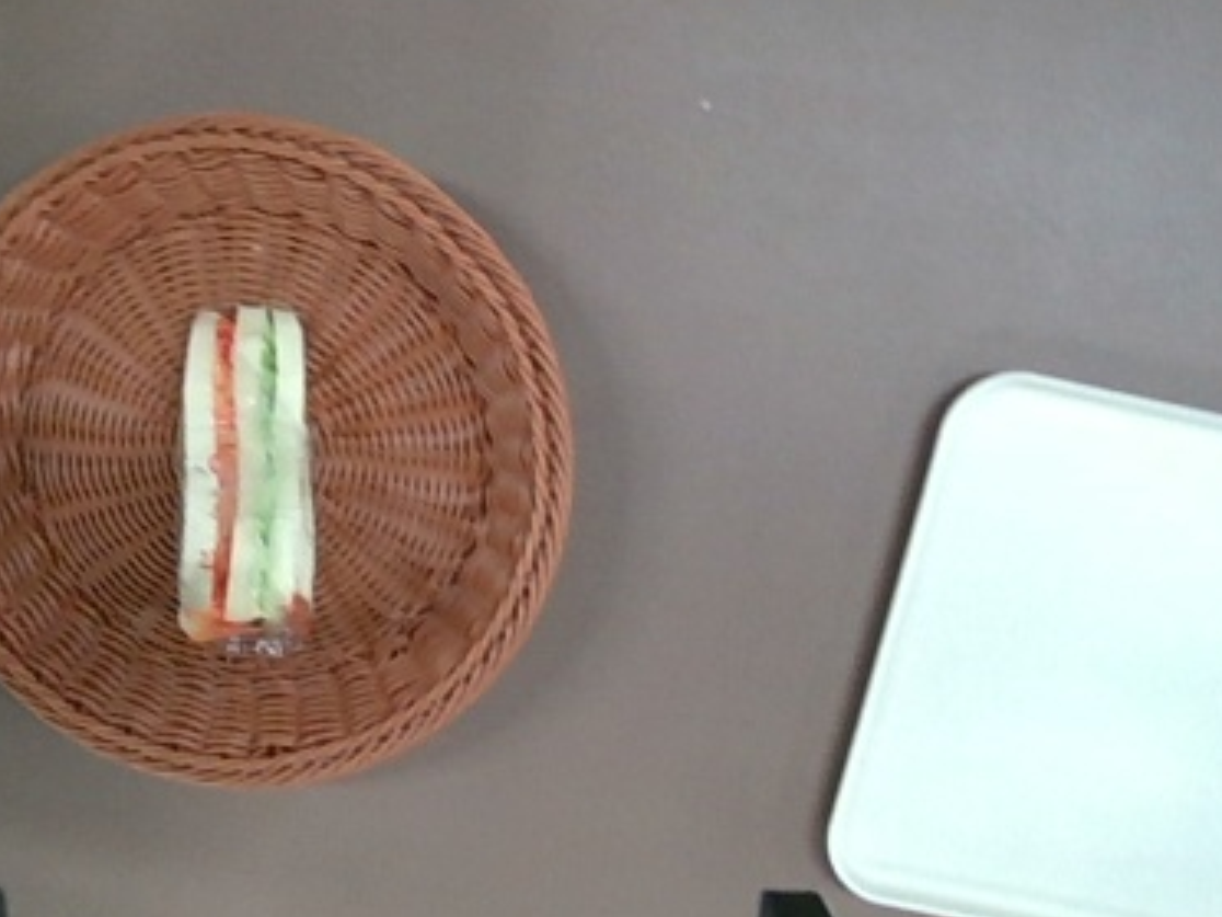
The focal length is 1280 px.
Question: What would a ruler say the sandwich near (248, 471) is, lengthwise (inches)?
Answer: 5.5 inches.

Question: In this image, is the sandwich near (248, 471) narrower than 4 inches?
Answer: Yes.

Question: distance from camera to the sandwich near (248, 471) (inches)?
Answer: 20.2 inches.

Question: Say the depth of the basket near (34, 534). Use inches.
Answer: 23.5 inches.

